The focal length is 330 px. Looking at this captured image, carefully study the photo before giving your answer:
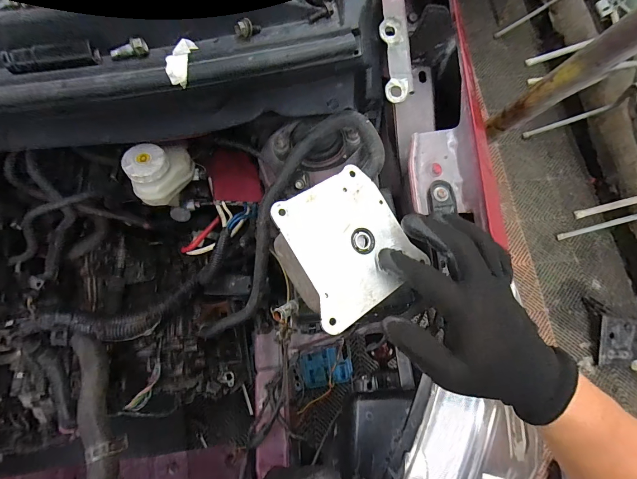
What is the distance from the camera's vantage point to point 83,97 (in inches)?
12.44

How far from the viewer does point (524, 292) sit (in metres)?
1.459

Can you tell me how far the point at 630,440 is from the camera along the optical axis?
251 millimetres

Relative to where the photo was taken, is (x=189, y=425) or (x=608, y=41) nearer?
(x=608, y=41)

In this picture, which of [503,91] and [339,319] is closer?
[339,319]

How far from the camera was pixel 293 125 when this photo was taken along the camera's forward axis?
0.504 metres

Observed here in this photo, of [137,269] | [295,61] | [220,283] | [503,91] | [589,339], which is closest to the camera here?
[295,61]

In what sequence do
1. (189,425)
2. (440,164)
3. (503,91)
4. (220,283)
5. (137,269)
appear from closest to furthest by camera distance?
(440,164) → (220,283) → (137,269) → (189,425) → (503,91)

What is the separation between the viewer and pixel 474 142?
37.0 centimetres

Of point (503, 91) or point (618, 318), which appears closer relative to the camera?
point (618, 318)

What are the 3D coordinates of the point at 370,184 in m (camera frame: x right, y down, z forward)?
(0.052, -0.054, 0.326)

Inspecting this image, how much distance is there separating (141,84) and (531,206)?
171.0cm

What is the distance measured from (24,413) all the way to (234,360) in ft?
1.360

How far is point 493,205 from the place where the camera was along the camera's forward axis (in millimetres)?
363

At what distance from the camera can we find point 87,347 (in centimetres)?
49.2

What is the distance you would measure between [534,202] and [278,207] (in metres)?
1.662

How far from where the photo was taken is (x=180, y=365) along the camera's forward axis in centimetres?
66.0

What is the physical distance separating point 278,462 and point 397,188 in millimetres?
490

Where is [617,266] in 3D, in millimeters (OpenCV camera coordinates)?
(1368, 121, 1507)

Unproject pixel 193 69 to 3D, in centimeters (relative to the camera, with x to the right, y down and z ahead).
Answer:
(-12.3, -16.8, 32.4)

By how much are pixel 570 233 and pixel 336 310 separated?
1651 millimetres

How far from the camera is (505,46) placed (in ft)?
6.037

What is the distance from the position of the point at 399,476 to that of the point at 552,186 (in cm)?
171.2
